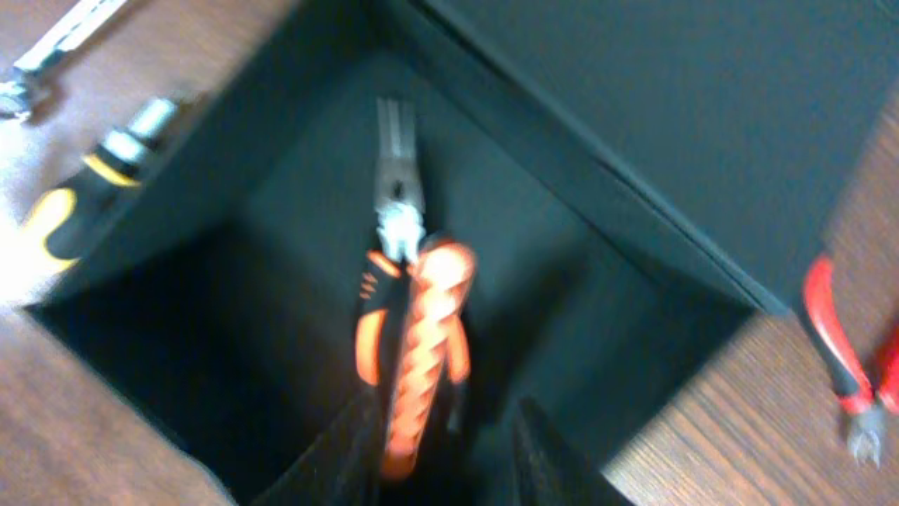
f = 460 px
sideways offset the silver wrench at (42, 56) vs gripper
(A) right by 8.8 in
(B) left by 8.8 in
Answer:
B
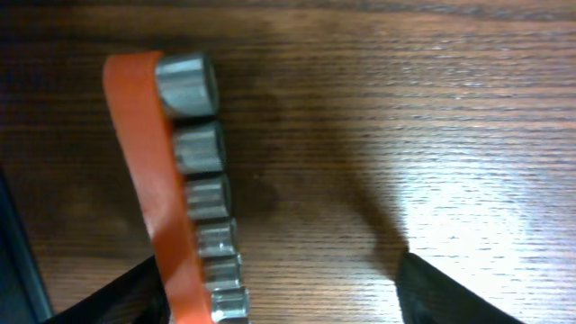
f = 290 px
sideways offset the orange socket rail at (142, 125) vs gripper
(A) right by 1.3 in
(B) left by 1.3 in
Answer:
B
